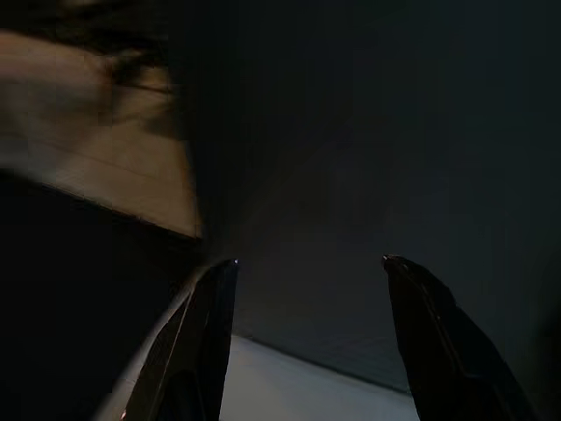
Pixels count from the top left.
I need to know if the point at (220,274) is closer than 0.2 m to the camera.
yes
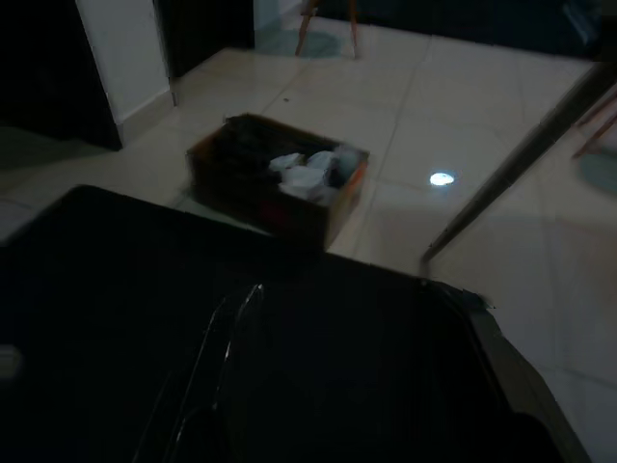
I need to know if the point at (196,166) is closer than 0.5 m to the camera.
no
